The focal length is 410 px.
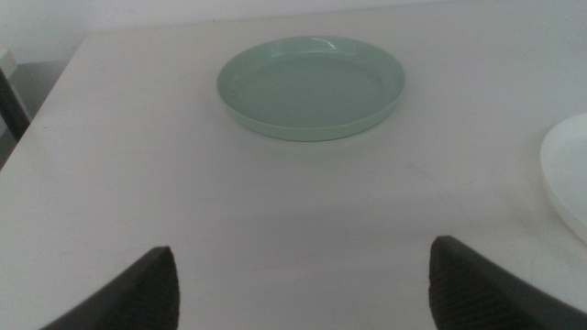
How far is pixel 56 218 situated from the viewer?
0.31 m

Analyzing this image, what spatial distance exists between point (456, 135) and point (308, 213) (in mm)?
155

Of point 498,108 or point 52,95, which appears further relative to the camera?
point 52,95

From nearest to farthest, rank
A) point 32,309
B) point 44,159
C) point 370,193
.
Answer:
point 32,309, point 370,193, point 44,159

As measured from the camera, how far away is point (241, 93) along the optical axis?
0.43 m

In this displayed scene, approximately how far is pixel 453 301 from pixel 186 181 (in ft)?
0.86

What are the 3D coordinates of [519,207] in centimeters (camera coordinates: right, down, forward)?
(15.4, 2.8, 29.1)

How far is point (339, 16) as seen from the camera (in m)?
0.59

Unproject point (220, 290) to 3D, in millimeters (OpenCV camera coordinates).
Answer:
(-47, 75, 253)

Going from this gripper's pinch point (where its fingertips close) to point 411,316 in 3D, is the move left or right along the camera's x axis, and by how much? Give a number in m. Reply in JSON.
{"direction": "right", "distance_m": 0.060}

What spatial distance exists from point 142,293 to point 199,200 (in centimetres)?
22.5

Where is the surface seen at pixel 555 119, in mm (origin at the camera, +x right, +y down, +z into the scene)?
(228, -42, 369)

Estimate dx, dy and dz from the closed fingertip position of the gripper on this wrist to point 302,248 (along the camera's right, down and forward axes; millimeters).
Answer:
(-1, 26, 155)

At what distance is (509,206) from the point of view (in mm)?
292

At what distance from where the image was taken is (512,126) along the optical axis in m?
0.36

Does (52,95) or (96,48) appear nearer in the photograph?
(52,95)

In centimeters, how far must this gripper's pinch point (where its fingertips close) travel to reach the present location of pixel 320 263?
14.9

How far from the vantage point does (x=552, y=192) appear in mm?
281

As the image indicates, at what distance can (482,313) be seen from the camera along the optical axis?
8.9 centimetres

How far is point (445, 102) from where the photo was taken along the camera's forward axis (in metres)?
0.40

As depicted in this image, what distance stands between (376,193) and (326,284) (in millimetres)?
87

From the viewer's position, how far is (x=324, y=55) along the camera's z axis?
1.578ft

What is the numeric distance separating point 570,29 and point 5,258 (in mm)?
626

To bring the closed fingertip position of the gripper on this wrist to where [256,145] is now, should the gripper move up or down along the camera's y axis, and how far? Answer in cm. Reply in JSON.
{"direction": "up", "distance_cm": 4.8}

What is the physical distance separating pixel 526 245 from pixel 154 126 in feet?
1.05

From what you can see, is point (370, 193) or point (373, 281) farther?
point (370, 193)

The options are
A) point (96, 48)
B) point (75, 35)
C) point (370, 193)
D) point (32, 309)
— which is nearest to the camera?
point (32, 309)
